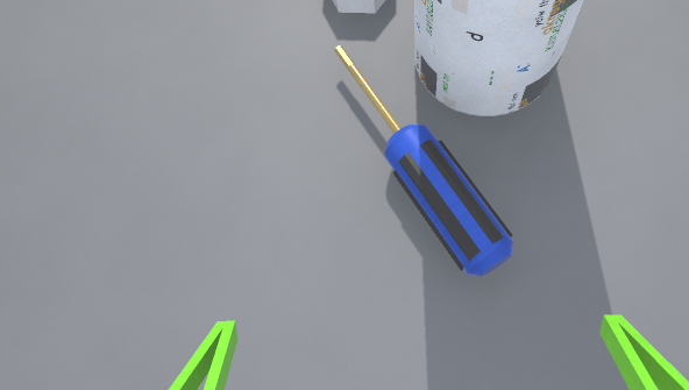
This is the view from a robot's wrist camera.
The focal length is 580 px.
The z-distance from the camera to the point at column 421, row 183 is 19cm.
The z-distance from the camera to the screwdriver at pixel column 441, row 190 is 19cm.
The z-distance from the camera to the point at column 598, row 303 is 19cm.
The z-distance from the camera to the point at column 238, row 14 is 24cm.
